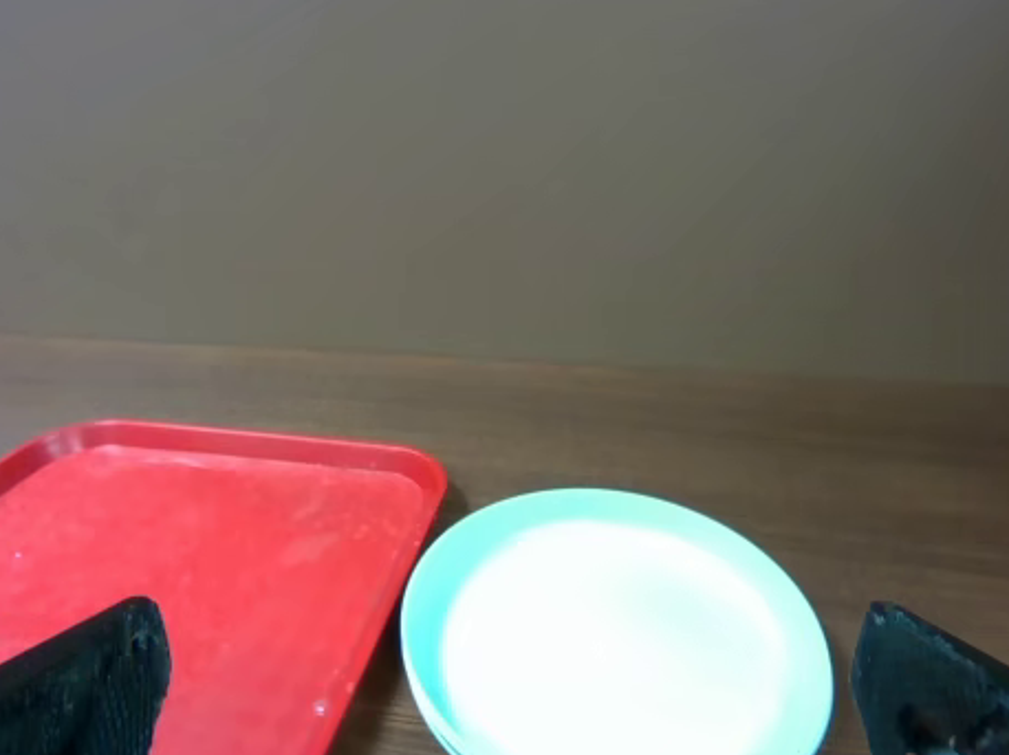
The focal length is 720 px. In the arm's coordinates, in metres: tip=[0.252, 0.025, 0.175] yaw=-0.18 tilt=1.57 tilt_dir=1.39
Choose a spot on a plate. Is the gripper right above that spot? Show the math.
Plate: at (613, 639)
Going straight down, the gripper lands: below the image
Offset right in the image ≈ 0.046 m
Offset up in the image ≈ 0.174 m
Image right, in the arm's axes = (cos(yaw), sin(yaw)) = (cos(-0.18), sin(-0.18)) = (0.984, -0.179)
Image up, in the arm's axes = (-sin(yaw), cos(yaw)) = (0.179, 0.984)
Move = offset right * image right + offset up * image up = 0.046 * (0.984, -0.179) + 0.174 * (0.179, 0.984) = (0.076, 0.163) m
Target = tip + move = (0.252, 0.025) + (0.076, 0.163) = (0.328, 0.188) m
Distance to move = sqrt(0.076^2 + 0.163^2) = 0.180 m
Lined up (within 0.02 m)? 0.180 >= 0.02, so no
